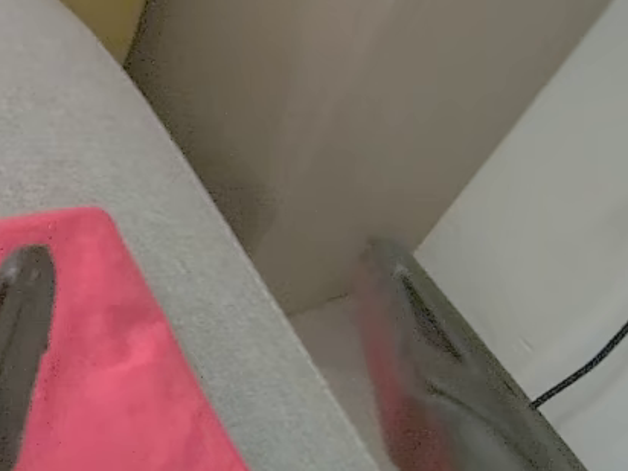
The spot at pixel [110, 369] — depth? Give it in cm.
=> Roughly 21.2 centimetres.
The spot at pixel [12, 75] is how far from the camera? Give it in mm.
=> Roughly 311 millimetres.
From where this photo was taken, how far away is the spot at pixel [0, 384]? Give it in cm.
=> Roughly 8.0 centimetres.
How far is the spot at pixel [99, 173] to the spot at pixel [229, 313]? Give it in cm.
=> Roughly 7.8 centimetres.
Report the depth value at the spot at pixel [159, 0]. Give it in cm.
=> Roughly 56.8 centimetres.
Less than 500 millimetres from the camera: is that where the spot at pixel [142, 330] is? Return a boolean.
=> True
